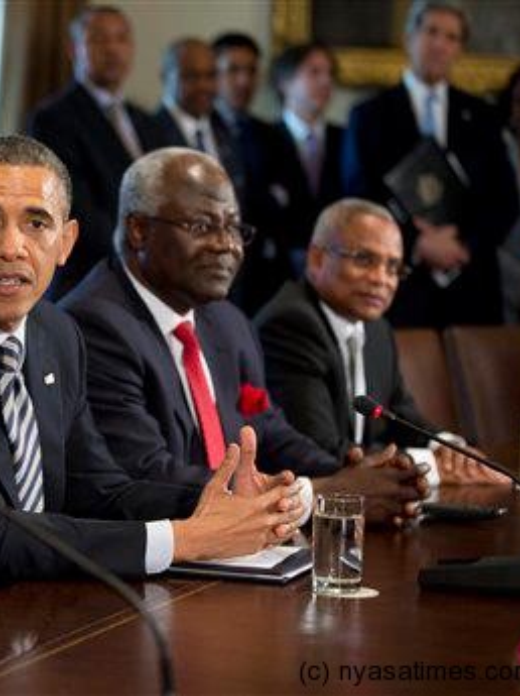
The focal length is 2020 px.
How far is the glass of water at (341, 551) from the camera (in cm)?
298.6
